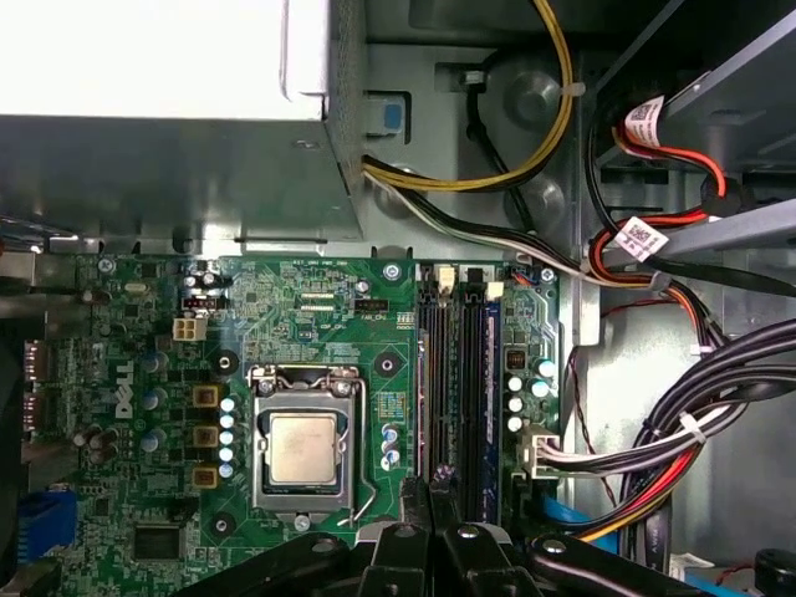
Q: To pick up the CPU socket located at <305, 404>, how wide is it across (centimetres)?
A: 4.6
Q: What is the real-world size of the CPU socket located at <305, 404> at its longest (centimetres)?
A: 6.6
Q: Tell me how far into the scene the green motherboard located at <246, 403> sits, measured from the camera. Report lengths in centimetres.
A: 22.6
Q: Please compute the straight-line distance between the CPU socket located at <305, 404> and the green motherboard located at <246, 403>. Report lengths in centimetres.
A: 2.8
